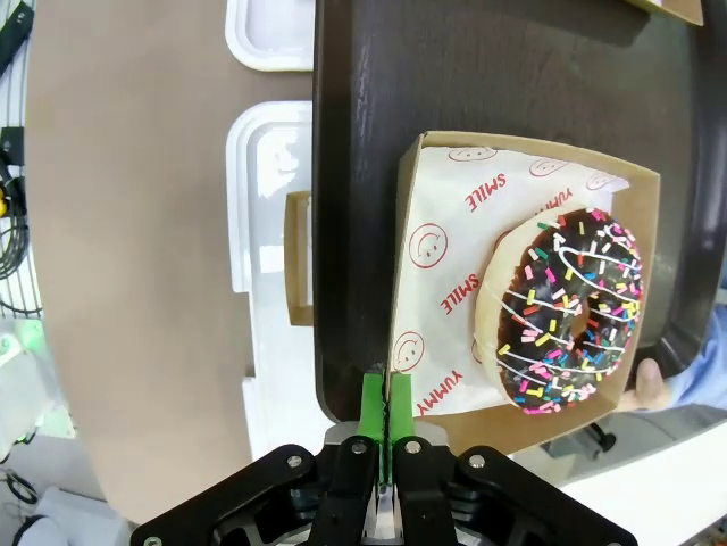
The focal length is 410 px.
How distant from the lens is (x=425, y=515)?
7.5 centimetres

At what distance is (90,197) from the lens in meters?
0.36

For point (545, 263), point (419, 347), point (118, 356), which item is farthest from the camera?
point (118, 356)

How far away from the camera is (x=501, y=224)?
0.542ft

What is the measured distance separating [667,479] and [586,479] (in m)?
0.34

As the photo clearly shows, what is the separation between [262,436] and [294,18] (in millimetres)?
445

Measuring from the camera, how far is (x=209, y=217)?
388mm

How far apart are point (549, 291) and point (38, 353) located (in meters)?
0.73

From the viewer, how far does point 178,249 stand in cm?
39.3

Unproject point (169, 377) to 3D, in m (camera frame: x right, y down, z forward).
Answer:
(-0.225, 0.109, 0.434)

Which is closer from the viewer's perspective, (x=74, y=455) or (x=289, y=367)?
(x=289, y=367)

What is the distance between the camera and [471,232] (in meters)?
0.16

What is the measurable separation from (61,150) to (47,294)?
16.7 centimetres

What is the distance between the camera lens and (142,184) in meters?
0.37

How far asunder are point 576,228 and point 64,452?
2.04m

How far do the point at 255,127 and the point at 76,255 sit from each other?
0.24 m

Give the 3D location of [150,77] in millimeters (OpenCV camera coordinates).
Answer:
(-212, -203, 336)

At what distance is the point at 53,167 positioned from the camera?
1.127 feet

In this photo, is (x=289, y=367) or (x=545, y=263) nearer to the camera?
(x=545, y=263)

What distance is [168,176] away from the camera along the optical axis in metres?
0.37

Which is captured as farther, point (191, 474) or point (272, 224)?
point (191, 474)

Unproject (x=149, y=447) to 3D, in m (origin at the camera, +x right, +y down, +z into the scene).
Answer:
(-0.281, 0.216, 0.460)

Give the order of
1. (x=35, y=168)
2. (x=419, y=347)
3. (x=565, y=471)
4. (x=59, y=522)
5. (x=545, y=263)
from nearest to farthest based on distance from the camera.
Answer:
(x=545, y=263), (x=419, y=347), (x=35, y=168), (x=565, y=471), (x=59, y=522)
